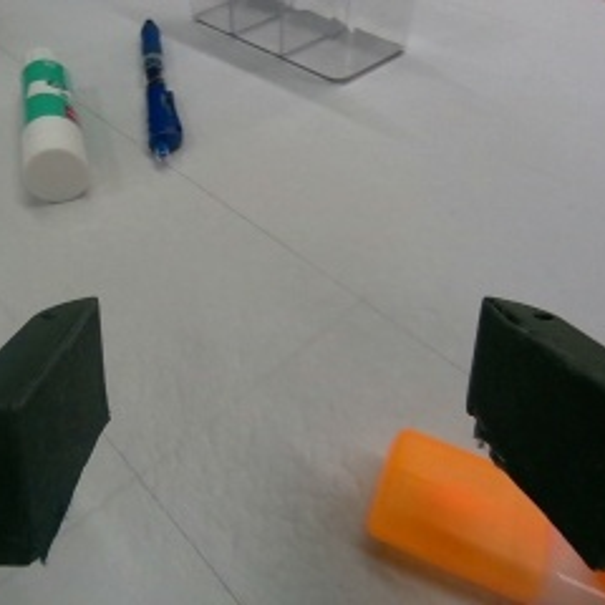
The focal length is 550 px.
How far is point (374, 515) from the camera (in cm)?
12.7
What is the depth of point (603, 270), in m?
0.193
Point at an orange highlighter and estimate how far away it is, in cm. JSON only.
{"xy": [452, 515], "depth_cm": 12.1}
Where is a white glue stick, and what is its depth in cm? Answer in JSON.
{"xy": [56, 175], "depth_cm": 21.7}
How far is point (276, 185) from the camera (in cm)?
23.1
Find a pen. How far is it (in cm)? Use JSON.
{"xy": [162, 119], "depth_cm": 24.9}
